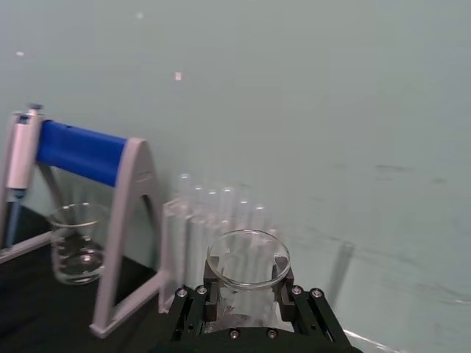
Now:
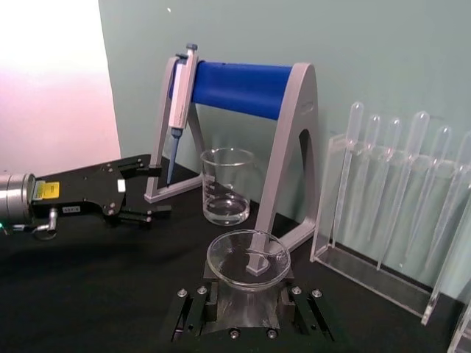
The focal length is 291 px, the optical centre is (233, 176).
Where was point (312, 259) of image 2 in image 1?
[161, 311]
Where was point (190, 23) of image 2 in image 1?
[44, 73]
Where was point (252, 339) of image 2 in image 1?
on the gripper
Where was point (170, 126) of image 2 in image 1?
[10, 185]
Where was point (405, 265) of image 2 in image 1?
hidden
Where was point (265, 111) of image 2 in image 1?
[103, 176]
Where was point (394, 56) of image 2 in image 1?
[216, 134]
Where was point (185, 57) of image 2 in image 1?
[26, 117]
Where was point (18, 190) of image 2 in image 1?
out of view
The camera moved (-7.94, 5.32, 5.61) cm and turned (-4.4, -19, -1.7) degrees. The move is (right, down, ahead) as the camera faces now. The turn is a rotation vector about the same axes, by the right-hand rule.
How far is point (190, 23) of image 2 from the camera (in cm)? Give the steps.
In image 1: (44, 73)
Lens distortion: small
Without the rotation = (44, 73) rotated by (4.4, 19, 1.7) degrees = (160, 59)
Disparity in y = 59 - 23 = 36 px
Pixels from centre = 59 - 176 = -117 px
Depth = (focal length × move down - pixels from centre × move ahead) / disparity = (291 × 5.32 - (-117) × 5.61) / 36 = (1548.12 - (-656.37)) / 36 = 2204.49 / 36 = 61.2 cm
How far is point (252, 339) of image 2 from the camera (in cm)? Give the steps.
In image 1: it moves with the camera, so can't triangulate
Estimated depth ≈ 10.0 cm
